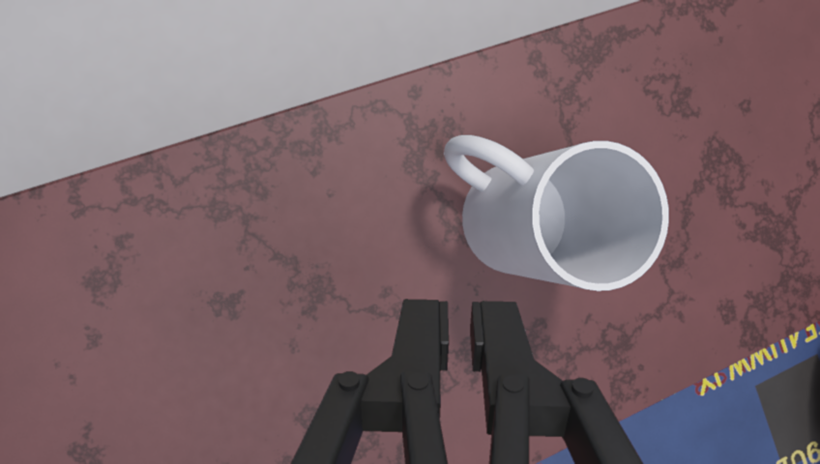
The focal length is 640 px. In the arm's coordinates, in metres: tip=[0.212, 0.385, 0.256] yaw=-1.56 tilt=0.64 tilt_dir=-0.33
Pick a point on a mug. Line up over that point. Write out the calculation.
Mug: at (577, 212)
Going straight down, the gripper lands at: (351, 265)
Gap right in the picture ≈ 0.135 m
Gap up in the picture ≈ 0.036 m
Picture right, in the arm's axes = (cos(yaw), sin(yaw)) = (cos(-1.56), sin(-1.56)) = (0.011, -1.000)
Picture up, in the arm's axes = (-sin(yaw), cos(yaw)) = (1.000, 0.011)
Move = gap right * picture right + gap up * picture up = 0.135 * (0.011, -1.000) + 0.036 * (1.000, 0.011) = (0.037, -0.135) m
Goal = tip + move = (0.212, 0.385) + (0.037, -0.135) = (0.249, 0.250) m
Distance to move = sqrt(0.037^2 + (-0.135)^2) = 0.140 m
Lined up already (within 0.02 m)? 0.140 >= 0.02, so no
